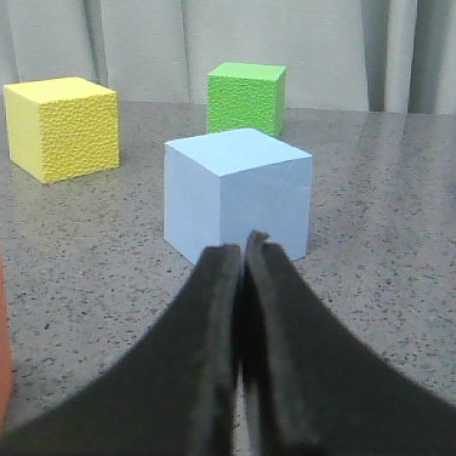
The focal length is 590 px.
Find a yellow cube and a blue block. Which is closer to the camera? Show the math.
Yellow cube: at (63, 120), depth ≈ 41.6 cm
Blue block: at (235, 183), depth ≈ 29.2 cm
Compare the depths: 29.2 < 41.6
Closer to the camera: blue block
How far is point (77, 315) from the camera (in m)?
0.276
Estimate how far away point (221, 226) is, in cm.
29.3
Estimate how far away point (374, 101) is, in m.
0.663
